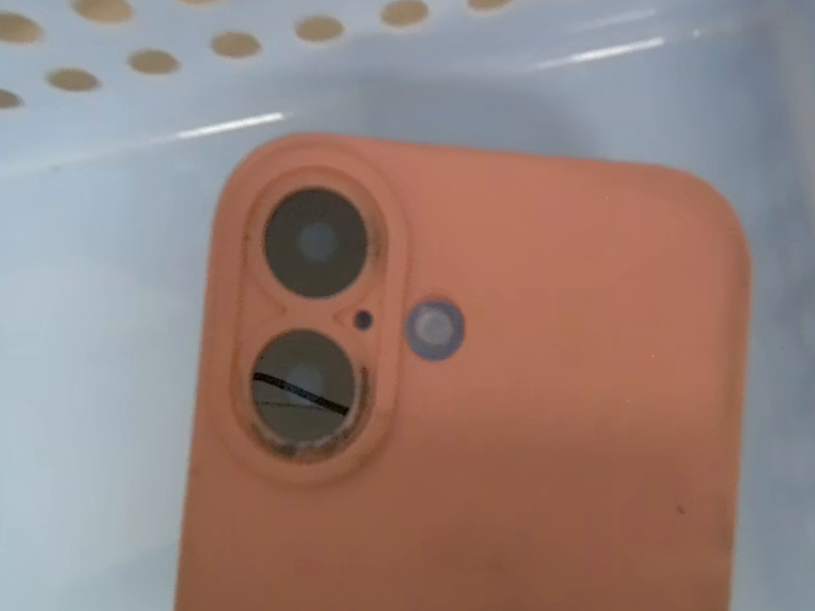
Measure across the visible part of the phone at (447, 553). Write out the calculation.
True size ~ 6.4 cm
Edges: (181, 533), (731, 576)
Size in pixels = sqrt((731 - 181)**2 + (576 - 533)**2) = 552 px
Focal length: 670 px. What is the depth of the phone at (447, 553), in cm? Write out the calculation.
Depth = focal length * true size / size in pixels = 670 * 6.4 / 552 = 7.8 cm
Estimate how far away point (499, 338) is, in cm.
7.9
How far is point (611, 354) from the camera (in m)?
0.079
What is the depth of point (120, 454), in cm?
13.5
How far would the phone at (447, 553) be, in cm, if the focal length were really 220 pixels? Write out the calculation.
Depth = focal length * true size / size in pixels = 220 * 6.4 / 552 = 2.6 cm
